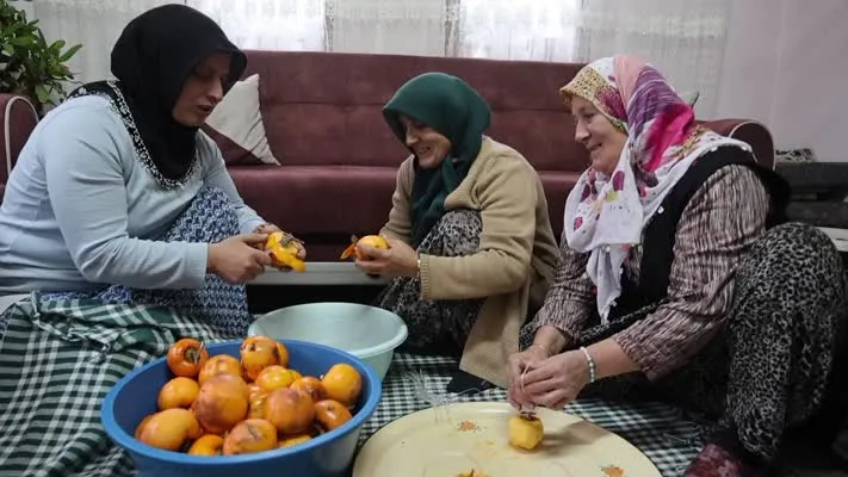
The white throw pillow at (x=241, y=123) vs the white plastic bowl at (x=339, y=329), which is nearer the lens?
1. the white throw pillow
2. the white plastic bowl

2

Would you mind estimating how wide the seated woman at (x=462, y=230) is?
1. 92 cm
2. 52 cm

2

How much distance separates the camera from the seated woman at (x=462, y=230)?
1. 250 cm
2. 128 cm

1

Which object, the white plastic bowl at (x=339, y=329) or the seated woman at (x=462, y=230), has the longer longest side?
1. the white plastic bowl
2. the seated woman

2

